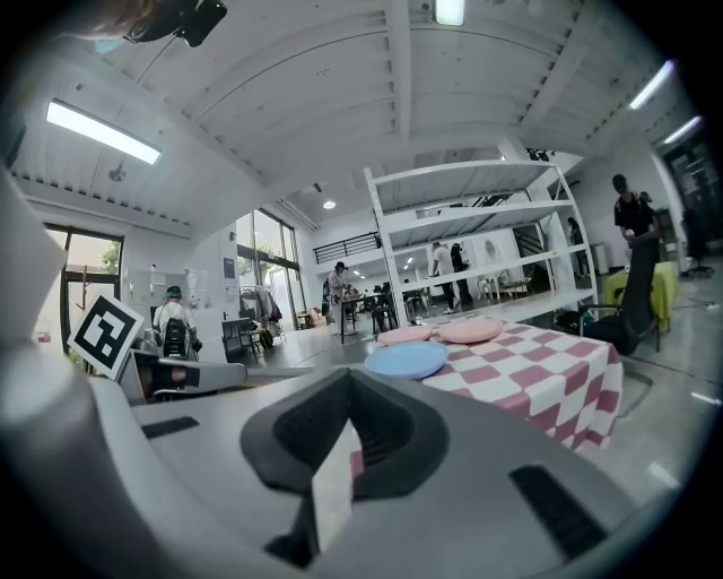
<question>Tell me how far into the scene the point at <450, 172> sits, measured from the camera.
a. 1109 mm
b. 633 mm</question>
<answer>a</answer>
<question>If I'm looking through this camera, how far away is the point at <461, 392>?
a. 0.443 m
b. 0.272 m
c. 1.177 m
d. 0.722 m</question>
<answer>b</answer>
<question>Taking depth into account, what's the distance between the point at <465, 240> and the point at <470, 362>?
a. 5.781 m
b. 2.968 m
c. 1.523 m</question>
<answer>a</answer>
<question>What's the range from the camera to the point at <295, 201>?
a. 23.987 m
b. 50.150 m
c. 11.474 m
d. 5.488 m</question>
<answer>d</answer>
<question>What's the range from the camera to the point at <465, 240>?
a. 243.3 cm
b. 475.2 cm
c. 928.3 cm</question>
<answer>b</answer>
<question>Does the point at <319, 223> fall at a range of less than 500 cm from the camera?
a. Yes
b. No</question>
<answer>b</answer>
